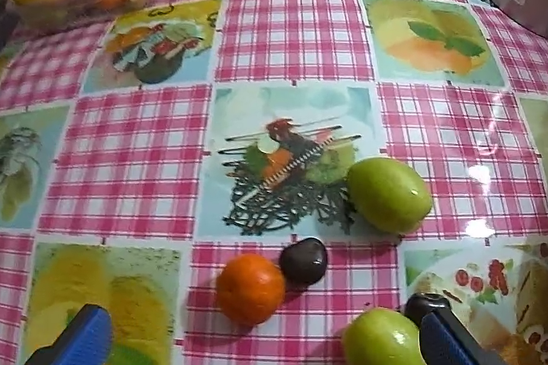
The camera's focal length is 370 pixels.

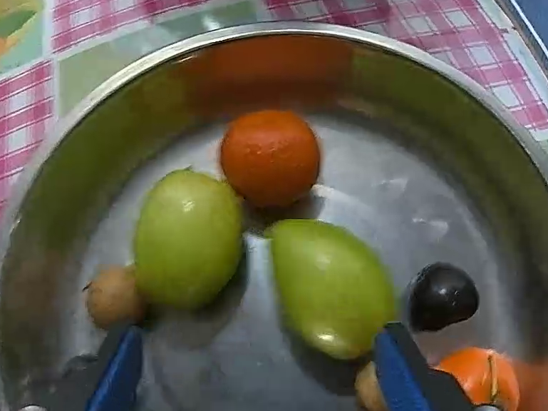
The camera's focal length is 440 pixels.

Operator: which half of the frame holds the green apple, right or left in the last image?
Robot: left
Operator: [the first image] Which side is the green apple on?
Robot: right
